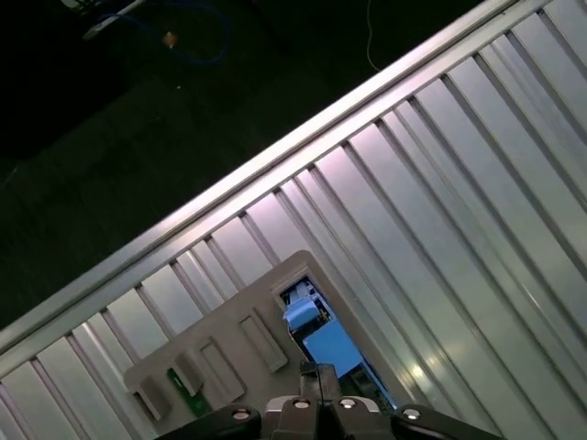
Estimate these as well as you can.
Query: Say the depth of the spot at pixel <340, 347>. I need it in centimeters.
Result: 18.4 centimeters, roughly.
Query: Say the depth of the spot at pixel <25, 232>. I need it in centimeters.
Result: 109.4 centimeters, roughly.
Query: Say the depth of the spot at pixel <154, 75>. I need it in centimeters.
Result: 114.5 centimeters, roughly.
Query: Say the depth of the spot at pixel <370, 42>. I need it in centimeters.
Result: 114.5 centimeters, roughly.
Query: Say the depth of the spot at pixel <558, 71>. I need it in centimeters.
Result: 35.2 centimeters, roughly.
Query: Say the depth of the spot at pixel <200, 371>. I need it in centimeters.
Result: 32.5 centimeters, roughly.
